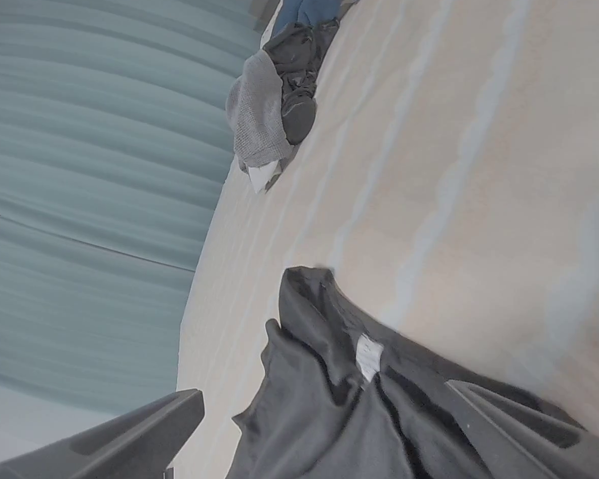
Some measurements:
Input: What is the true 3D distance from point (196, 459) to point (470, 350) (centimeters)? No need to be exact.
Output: 66 centimeters.
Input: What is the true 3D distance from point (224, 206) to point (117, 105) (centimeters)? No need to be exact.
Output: 98 centimeters.
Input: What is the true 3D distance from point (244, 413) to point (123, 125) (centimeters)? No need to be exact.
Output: 161 centimeters.
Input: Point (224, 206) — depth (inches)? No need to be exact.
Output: 39 inches.
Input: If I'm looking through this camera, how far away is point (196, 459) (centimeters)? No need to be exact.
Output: 46 centimeters.
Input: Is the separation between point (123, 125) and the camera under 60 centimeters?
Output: No.
